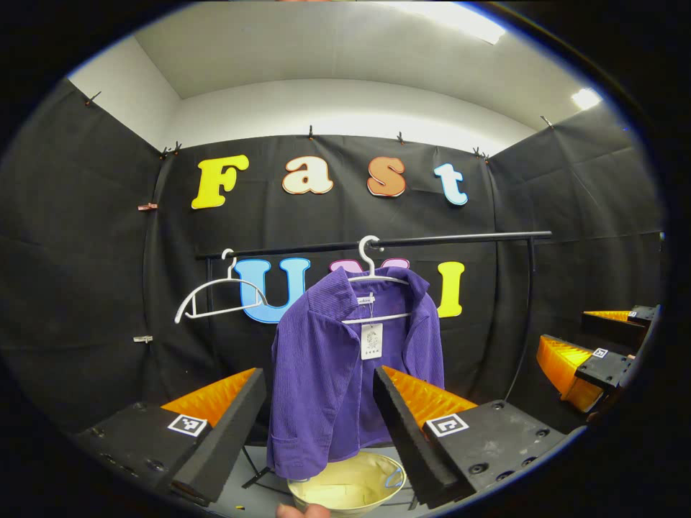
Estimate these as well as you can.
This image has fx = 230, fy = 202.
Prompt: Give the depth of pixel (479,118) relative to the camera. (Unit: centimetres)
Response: 124.7 centimetres

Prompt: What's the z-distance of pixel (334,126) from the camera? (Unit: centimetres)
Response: 114.6 centimetres

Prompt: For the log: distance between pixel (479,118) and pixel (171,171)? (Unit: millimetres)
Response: 2183 millimetres

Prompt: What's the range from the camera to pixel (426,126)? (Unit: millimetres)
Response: 1181 millimetres

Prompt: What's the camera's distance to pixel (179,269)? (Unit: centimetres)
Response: 86.7 centimetres

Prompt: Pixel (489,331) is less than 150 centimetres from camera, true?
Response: yep

